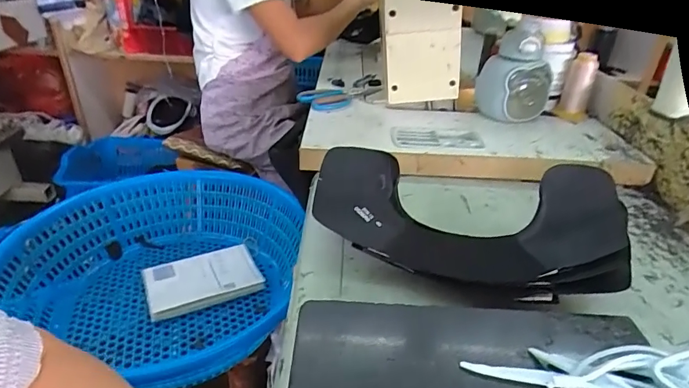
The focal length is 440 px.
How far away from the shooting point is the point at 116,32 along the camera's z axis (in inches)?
78.26

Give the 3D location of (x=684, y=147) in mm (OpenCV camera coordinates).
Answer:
(493, -67, 636)

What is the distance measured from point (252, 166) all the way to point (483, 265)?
0.867 m

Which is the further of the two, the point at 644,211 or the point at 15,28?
the point at 15,28

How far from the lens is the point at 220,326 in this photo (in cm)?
77.1

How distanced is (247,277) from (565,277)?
1.966 ft

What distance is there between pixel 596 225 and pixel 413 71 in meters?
0.482

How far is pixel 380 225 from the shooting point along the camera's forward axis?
474mm

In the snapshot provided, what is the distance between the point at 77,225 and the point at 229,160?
0.418 m

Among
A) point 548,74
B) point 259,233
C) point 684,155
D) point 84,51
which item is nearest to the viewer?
point 684,155

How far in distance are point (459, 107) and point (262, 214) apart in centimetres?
48.3

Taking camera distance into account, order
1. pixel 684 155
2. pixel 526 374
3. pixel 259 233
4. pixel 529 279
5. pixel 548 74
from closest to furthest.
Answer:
pixel 526 374 < pixel 529 279 < pixel 684 155 < pixel 548 74 < pixel 259 233

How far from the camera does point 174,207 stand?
3.250ft

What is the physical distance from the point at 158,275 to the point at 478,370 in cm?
70.2

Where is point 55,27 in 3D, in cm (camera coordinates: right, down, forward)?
(-127.7, -73.7, 193.7)

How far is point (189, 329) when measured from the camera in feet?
2.496

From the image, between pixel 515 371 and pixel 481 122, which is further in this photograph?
pixel 481 122

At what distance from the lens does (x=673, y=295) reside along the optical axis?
48.2 cm

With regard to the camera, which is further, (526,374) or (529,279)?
(529,279)

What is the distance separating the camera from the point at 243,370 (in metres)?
0.738

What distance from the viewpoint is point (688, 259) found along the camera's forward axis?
0.544 metres

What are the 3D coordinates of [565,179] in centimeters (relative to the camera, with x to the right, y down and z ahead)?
(23.7, -1.6, 47.1)

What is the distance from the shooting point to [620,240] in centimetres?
42.7
